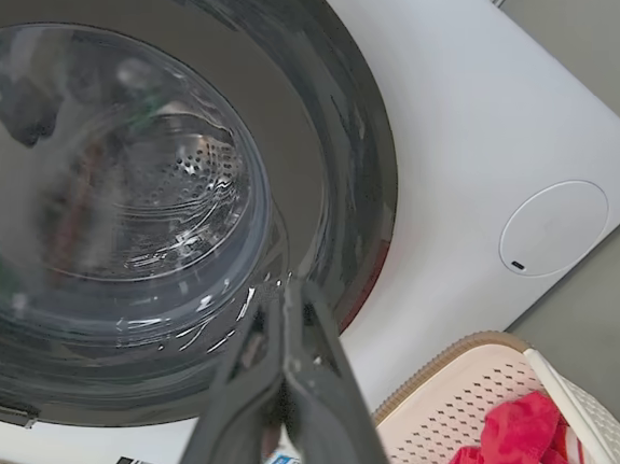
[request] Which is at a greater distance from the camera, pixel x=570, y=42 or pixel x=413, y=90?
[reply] pixel x=570, y=42
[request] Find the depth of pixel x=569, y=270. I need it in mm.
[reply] 607
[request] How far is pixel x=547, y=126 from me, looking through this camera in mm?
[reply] 503
